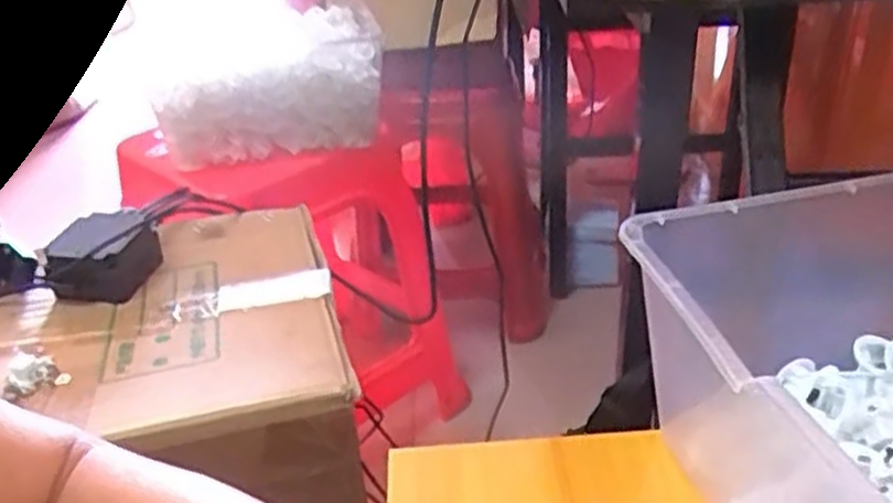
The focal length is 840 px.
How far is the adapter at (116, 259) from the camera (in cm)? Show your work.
Edges: (44, 254), (163, 255)
True span ≈ 10.8 cm
Span in pixels = √((163 - 44)² + (255 - 254)²) = 119 px
Distance = focal length × true span / span in pixels = 840 × 10.8 / 119 = 76.2 cm
